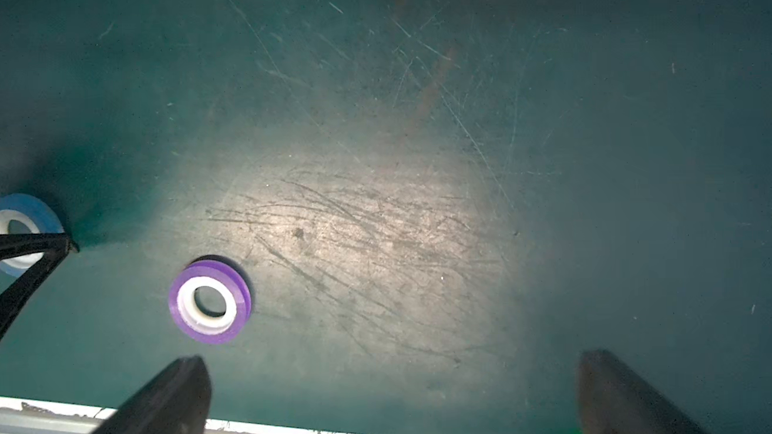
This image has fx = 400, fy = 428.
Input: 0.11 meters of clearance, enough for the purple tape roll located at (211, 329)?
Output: yes
